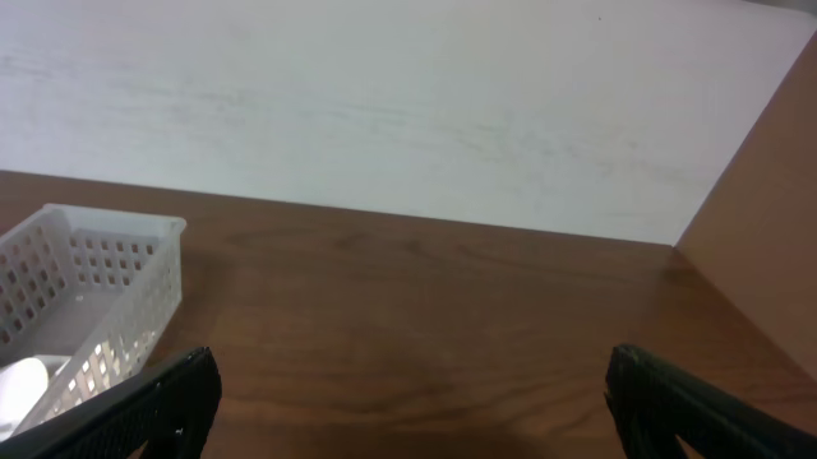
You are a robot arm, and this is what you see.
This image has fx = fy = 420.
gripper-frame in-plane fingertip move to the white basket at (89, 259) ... 29.9 centimeters left, 11.7 centimeters down.
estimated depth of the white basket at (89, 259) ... 38.7 centimeters.
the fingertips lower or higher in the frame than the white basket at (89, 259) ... Lower.
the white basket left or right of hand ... Left.
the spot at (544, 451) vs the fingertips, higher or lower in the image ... Lower.
